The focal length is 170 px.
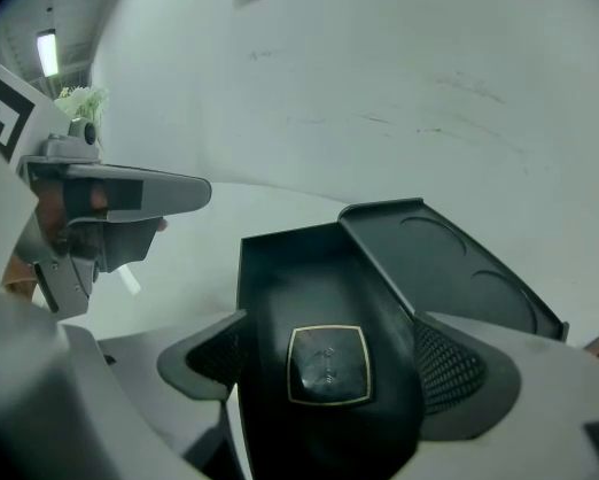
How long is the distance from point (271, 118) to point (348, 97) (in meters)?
0.179

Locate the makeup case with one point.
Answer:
(328, 364)

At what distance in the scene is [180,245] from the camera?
0.275 m

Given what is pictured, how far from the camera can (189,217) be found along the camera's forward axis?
1.136ft

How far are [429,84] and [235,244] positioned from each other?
15.82 inches

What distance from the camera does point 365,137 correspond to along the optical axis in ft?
0.886

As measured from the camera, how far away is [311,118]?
0.988 feet

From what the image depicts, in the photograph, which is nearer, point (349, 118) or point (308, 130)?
point (349, 118)

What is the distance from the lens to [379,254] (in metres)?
0.149

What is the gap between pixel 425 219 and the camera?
0.182 meters

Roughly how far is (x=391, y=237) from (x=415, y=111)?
22.7cm

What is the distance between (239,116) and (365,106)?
31.3cm

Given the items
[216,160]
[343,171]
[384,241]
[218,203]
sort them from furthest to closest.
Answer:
[216,160], [218,203], [343,171], [384,241]

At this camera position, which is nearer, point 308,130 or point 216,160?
point 308,130

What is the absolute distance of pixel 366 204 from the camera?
0.192 meters

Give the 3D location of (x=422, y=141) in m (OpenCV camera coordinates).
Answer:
(0.202, -0.167, 0.221)

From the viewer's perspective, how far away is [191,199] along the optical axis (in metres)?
0.122

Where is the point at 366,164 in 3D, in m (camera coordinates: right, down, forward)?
(0.126, -0.145, 0.298)
